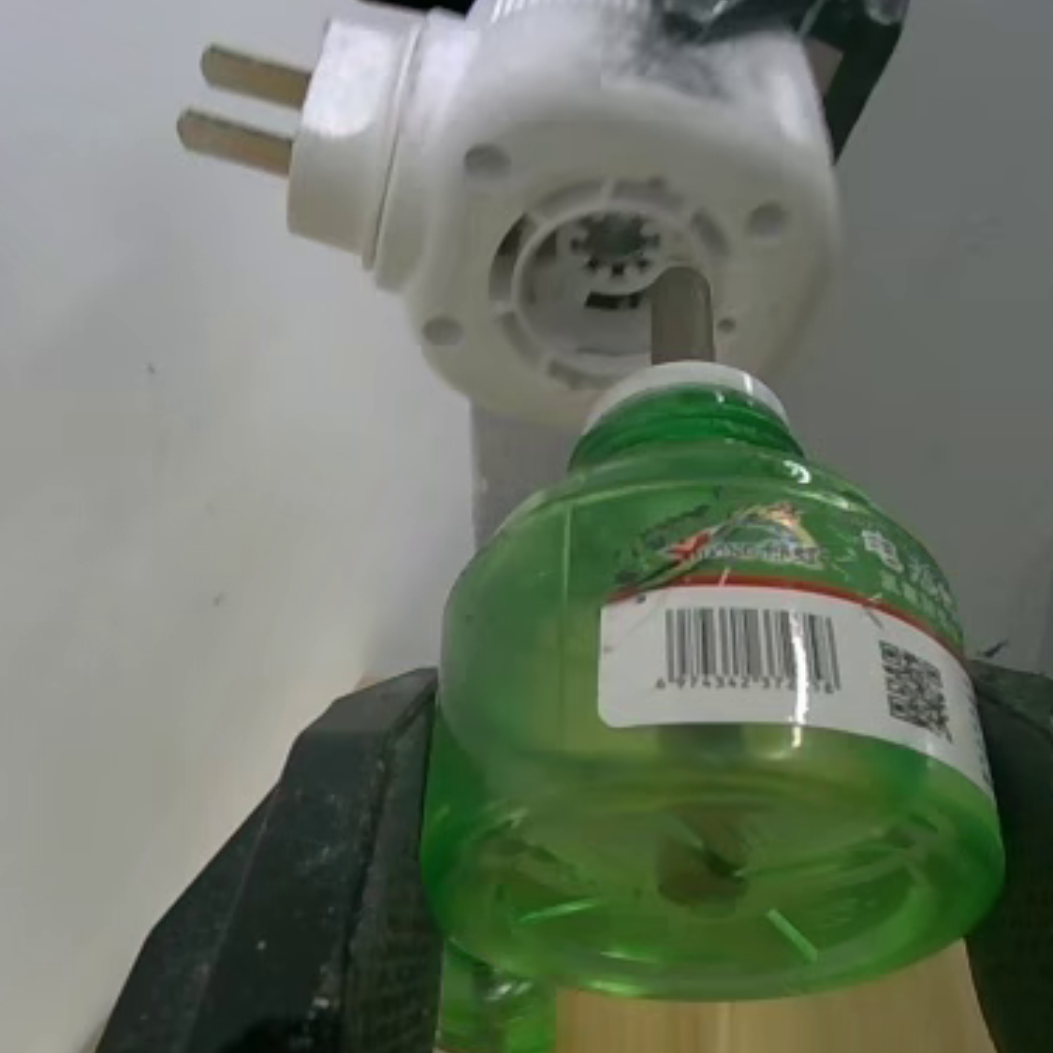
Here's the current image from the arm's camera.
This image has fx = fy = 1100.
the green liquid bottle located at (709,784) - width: 3.8cm
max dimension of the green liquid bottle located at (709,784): 5.8cm
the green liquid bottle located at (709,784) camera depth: 6.6cm
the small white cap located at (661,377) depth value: 10.7cm
